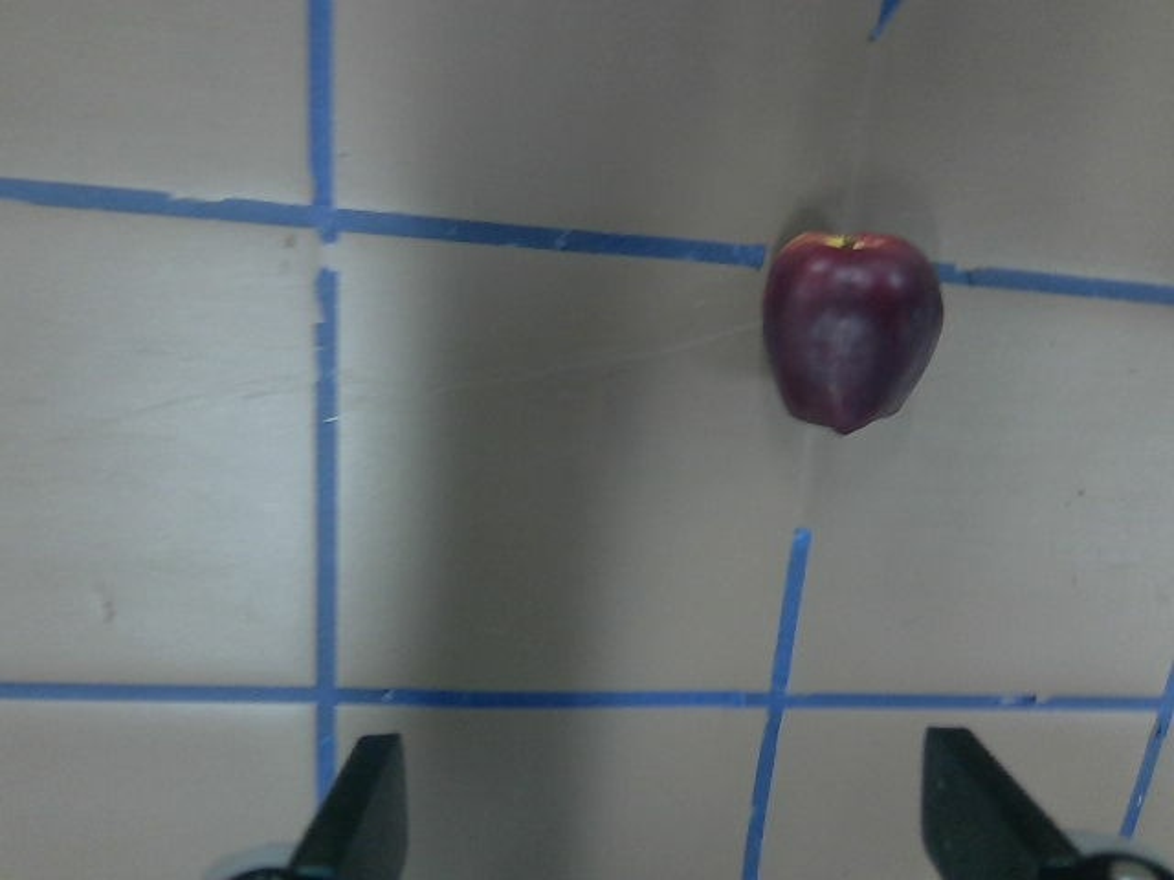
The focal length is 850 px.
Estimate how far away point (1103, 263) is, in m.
0.423
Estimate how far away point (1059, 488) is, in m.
0.455
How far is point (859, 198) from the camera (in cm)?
40.0
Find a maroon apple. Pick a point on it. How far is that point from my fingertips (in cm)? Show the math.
Where the fingertips would meet: pixel (657, 748), depth ≈ 16.0 cm
Maroon apple: pixel (853, 301), depth ≈ 34.6 cm
Ahead = object depth − fingertip depth = 34.6 − 16.0 = 18.6 cm
Right of the fingertips ≈ 9.4 cm
Down from the fingertips ≈ -11.5 cm
Distance = √(ahead² + right² + down²) = √(18.6² + 9.4² + (-11.5)²) = 23.8 cm
